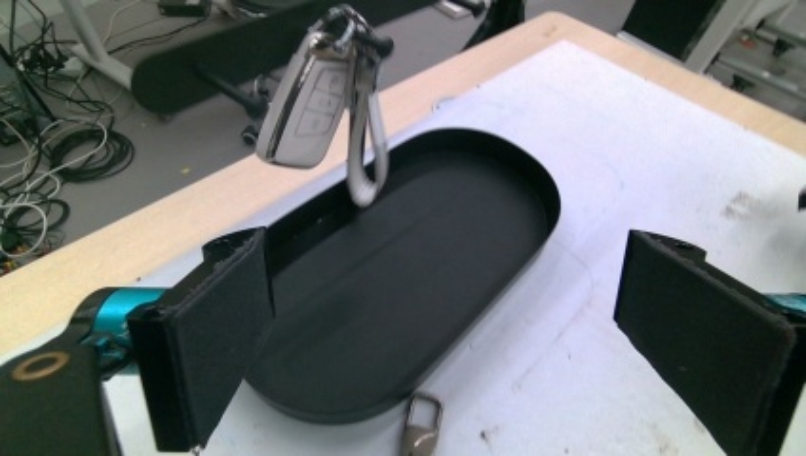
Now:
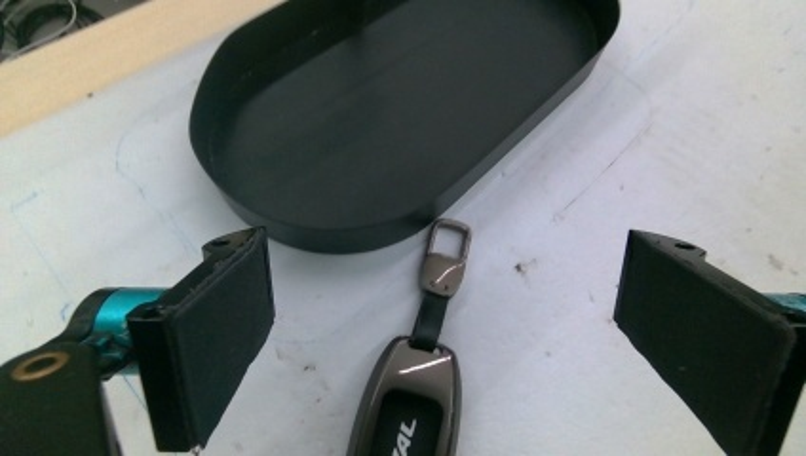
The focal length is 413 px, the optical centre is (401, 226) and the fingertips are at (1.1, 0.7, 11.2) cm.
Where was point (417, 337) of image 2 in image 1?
out of view
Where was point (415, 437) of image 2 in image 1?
out of view
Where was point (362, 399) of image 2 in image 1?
out of view
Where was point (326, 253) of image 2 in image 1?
[320, 424]
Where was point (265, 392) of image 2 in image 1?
out of view
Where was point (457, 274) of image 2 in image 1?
[430, 443]
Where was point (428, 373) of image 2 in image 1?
out of view
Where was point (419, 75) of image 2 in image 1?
[403, 256]
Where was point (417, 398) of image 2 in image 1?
out of view
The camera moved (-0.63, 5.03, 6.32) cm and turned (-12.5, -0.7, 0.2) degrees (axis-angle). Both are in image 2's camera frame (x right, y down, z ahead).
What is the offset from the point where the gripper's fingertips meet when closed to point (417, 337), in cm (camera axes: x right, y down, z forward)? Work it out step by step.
In image 1: out of view, so can't triangulate
Depth ≈ 17.7 cm
Right of the camera = (x − centre x) × depth ÷ focal length = (417 − 401) × 17.7 ÷ 413 = 0.7 cm
Down from the camera = (y − centre y) × depth ÷ focal length = (337 − 226) × 17.7 ÷ 413 = 4.8 cm
From the fingertips = (right, down, depth) − fingertips = (0.7, 4.8, 17.7) − (1.1, 0.7, 11.2) = (-0.4, 4.1, 6.5) cm
Between the fingers? no
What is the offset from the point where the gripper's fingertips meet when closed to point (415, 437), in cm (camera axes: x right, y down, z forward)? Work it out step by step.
In image 1: out of view, so can't triangulate
Depth ≈ 16.4 cm
Right of the camera = (x − centre x) × depth ÷ focal length = (415 − 401) × 16.4 ÷ 413 = 0.6 cm
Down from the camera = (y − centre y) × depth ÷ focal length = (437 − 226) × 16.4 ÷ 413 = 8.4 cm
From the fingertips = (right, down, depth) − fingertips = (0.6, 8.4, 16.4) − (1.1, 0.7, 11.2) = (-0.5, 7.7, 5.2) cm
Between the fingers? no
